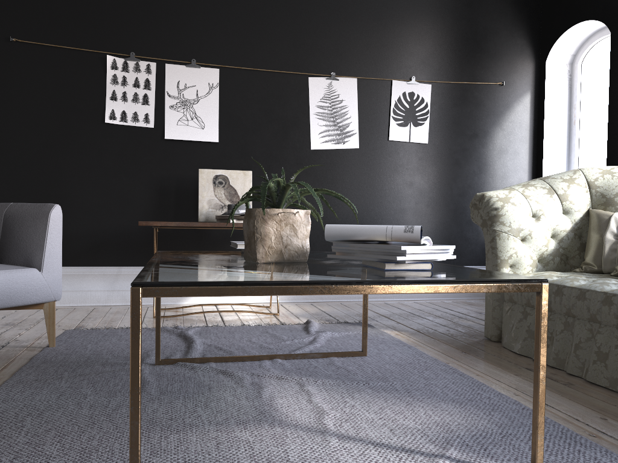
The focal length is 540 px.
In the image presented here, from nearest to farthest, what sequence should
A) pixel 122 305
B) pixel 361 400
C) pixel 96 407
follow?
pixel 96 407
pixel 361 400
pixel 122 305

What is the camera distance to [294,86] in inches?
191

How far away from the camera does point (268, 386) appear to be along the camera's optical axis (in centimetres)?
229

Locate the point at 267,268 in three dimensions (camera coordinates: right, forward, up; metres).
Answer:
(-0.13, 1.65, -0.08)

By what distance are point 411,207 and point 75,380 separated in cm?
360

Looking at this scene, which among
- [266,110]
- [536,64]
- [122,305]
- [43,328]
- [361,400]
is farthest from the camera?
[536,64]

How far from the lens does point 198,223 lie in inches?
154

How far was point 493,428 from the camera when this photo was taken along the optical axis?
6.09ft

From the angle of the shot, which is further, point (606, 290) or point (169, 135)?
point (169, 135)

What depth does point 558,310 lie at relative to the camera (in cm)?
277

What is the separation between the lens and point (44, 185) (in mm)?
4394

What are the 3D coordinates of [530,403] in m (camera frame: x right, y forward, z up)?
(0.89, 2.16, -0.65)

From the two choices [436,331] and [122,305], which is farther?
[122,305]

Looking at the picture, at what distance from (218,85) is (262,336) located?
245 centimetres

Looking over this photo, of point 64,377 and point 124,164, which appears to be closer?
point 64,377

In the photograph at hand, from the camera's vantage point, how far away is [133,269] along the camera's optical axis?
4.57m

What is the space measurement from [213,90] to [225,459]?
12.2ft

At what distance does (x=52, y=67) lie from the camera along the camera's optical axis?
4.38m

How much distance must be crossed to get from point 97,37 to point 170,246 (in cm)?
184

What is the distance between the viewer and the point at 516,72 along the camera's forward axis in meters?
5.39

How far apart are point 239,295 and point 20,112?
3.94 m

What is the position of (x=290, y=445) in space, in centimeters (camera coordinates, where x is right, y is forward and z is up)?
(-6, 169, -64)

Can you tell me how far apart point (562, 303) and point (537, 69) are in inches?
140
